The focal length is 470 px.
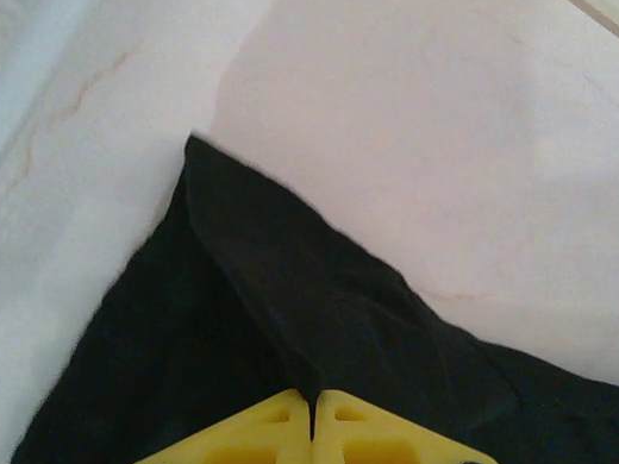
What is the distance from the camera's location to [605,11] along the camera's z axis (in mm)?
429

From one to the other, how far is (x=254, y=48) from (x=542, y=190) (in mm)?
244

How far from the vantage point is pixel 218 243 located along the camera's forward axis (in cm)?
22.5

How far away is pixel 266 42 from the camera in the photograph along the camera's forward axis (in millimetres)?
278

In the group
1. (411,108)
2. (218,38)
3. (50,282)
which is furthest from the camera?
(411,108)

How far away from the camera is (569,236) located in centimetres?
37.2

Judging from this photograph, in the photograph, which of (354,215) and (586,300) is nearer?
(354,215)

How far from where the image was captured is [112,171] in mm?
233

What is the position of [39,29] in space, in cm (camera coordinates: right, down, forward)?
(-12.9, -9.7, 22.4)

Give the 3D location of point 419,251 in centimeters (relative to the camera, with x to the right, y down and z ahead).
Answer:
(7.2, 1.3, 30.7)

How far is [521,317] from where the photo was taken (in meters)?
0.340

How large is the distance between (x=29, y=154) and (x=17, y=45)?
0.051 meters

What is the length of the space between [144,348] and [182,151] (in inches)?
4.04

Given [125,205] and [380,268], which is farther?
[380,268]

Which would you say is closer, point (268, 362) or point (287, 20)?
point (268, 362)

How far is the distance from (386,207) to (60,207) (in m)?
0.185

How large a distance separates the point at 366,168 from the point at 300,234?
6.8cm

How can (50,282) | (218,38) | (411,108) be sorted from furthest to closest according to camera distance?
1. (411,108)
2. (218,38)
3. (50,282)

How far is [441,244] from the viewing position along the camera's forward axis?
12.42 inches

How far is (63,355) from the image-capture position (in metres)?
0.214

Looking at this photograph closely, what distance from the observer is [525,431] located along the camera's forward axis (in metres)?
0.315

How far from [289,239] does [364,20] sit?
0.161 metres

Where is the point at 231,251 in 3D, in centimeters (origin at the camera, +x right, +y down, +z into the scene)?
(-3.8, 1.0, 22.6)
